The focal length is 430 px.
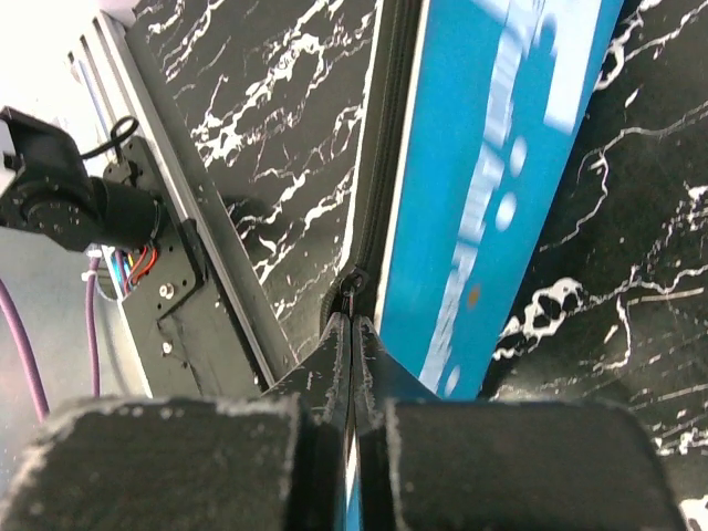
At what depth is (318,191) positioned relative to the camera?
356 mm

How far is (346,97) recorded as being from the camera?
35.2 cm

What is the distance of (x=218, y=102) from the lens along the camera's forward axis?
0.42 m

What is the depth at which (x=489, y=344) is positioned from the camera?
0.892ft

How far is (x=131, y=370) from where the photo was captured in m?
0.44

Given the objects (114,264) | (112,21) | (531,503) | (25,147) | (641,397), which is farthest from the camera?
(112,21)

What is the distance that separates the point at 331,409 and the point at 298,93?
356mm

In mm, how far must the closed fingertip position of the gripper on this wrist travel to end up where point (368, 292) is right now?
13

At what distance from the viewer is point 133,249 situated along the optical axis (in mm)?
427

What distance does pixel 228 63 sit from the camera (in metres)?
0.42

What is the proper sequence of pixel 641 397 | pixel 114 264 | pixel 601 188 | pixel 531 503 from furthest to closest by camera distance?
1. pixel 114 264
2. pixel 601 188
3. pixel 641 397
4. pixel 531 503

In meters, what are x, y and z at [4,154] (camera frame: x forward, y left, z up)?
(0.294, 0.243, 0.080)

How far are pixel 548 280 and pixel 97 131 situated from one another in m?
0.53

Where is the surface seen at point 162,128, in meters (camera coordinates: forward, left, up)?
(0.472, 0.216, 0.155)

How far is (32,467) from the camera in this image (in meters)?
0.03

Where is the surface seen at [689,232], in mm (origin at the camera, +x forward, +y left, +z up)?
(236, -182, 21)

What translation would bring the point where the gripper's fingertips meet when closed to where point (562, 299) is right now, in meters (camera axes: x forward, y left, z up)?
(0.113, -0.126, 0.002)

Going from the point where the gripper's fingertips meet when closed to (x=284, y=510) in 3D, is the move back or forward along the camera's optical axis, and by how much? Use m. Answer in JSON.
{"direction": "back", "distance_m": 0.117}

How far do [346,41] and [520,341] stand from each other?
27.5cm

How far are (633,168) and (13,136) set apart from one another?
0.41 metres

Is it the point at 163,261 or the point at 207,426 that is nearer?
the point at 207,426

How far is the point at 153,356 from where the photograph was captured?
0.42 m

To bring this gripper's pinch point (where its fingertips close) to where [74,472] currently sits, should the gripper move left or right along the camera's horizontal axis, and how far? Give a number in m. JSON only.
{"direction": "left", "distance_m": 0.019}

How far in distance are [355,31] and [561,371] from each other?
0.991ft

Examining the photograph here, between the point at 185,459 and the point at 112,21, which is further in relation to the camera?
the point at 112,21

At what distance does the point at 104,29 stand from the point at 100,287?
32.6cm
